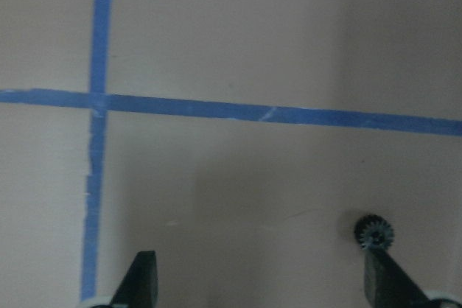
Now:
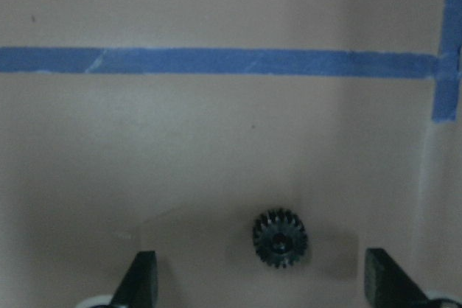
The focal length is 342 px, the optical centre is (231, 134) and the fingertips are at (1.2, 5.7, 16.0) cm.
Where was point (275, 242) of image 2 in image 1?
[373, 237]
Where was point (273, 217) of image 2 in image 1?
[372, 220]
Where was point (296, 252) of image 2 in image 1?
[386, 244]
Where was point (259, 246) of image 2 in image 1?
[364, 238]
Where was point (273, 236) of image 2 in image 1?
[372, 233]
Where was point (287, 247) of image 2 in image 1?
[380, 240]
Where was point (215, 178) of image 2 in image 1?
[334, 193]
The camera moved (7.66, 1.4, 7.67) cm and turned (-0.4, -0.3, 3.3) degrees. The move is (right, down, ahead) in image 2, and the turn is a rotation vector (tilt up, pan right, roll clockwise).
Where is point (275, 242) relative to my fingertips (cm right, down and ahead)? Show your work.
Match in image 1: (373, 237)
Lens distortion: small
Without the rotation = (373, 237) rotated by (0.4, 0.3, -3.3) degrees = (380, 226)
Shift in x = 380 - 275 = 105 px
Pixels from centre = 380 - 231 = 149 px
Depth = (focal length × move right - pixels from centre × move ahead) / shift = (342 × 7.66 - 149 × 7.67) / 105 = (2619.72 - 1142.83) / 105 = 1476.89 / 105 = 14.1 cm
Right of the camera = (x - centre x) × depth / focal length = (275 - 231) × 14.1 / 342 = 1.8 cm
Down from the camera = (y - centre y) × depth / focal length = (242 - 134) × 14.1 / 342 = 4.5 cm
Offset = (right, down, depth) - fingertips = (1.8, 4.5, 14.1) - (1.2, 5.7, 16.0) = (0.6, -1.2, -1.9) cm
Between the fingers? maybe
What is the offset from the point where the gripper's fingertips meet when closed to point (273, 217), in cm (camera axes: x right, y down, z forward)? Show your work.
Match in image 1: (372, 220)
Lens distortion: small
Without the rotation = (372, 220) rotated by (0.4, 0.3, -3.3) degrees = (379, 209)
Shift in x = 379 - 273 = 106 px
Pixels from centre = 379 - 231 = 148 px
Depth = (focal length × move right - pixels from centre × move ahead) / shift = (342 × 7.66 - 148 × 7.67) / 106 = (2619.72 - 1135.16) / 106 = 1484.56 / 106 = 14.0 cm
Right of the camera = (x - centre x) × depth / focal length = (273 - 231) × 14.0 / 342 = 1.7 cm
Down from the camera = (y - centre y) × depth / focal length = (217 - 134) × 14.0 / 342 = 3.4 cm
Offset = (right, down, depth) - fingertips = (1.7, 3.4, 14.0) - (1.2, 5.7, 16.0) = (0.5, -2.3, -2.0) cm
Between the fingers? no
